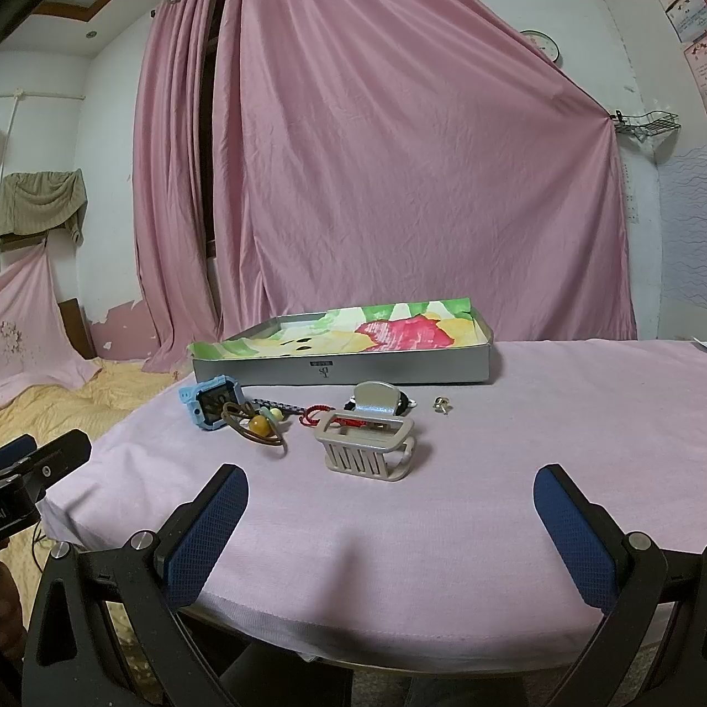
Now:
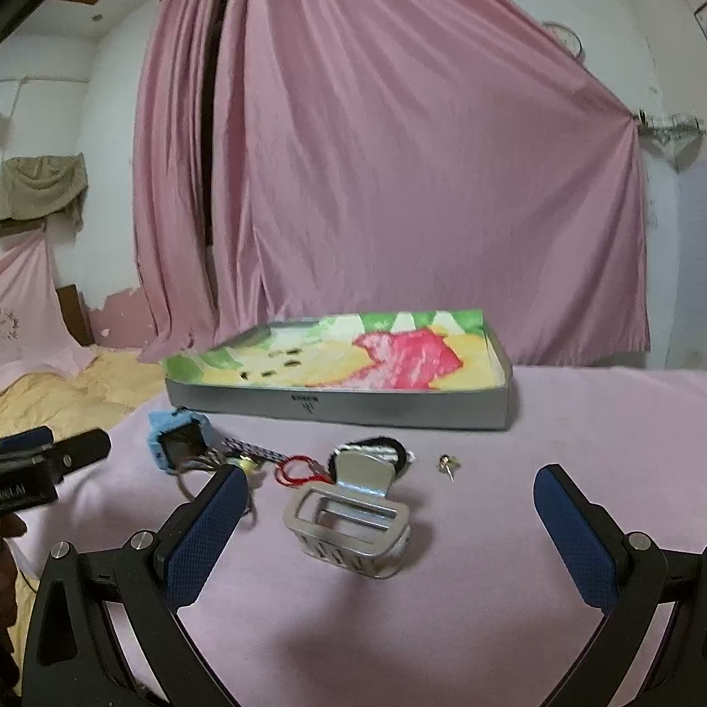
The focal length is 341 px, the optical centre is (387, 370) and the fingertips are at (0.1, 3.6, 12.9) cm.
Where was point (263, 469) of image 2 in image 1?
[289, 419]
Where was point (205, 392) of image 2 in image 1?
[232, 366]
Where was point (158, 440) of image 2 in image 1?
[197, 398]
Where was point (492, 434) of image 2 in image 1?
[479, 386]
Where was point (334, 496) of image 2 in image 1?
[354, 416]
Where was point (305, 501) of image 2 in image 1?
[330, 423]
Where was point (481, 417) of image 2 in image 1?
[468, 373]
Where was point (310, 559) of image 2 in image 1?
[334, 474]
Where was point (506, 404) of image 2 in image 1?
[489, 361]
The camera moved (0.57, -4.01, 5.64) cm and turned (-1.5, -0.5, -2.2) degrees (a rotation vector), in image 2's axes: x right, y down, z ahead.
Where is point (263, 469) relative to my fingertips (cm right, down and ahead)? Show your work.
Same point in image 1: (289, 419)
Lens distortion: too large to triangulate
Depth by eye ≈ 22.8 cm
Right of the camera ≈ -9.0 cm
Down from the camera ≈ 7.2 cm
Offset = (right, down, depth) - fingertips = (-9.0, 7.2, 22.8) - (0.1, 3.6, 12.9) = (-9.1, 3.6, 9.9) cm
Would closing now pinch that exact spot? no
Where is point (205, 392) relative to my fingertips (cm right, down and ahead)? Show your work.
Same point in image 1: (232, 366)
Lens distortion: too large to triangulate
Depth by eye ≈ 29.3 cm
Right of the camera ≈ -17.5 cm
Down from the camera ≈ 2.2 cm
Offset = (right, down, depth) - fingertips = (-17.5, 2.2, 29.3) - (0.1, 3.6, 12.9) = (-17.6, -1.4, 16.4) cm
Would closing now pinch that exact spot? no
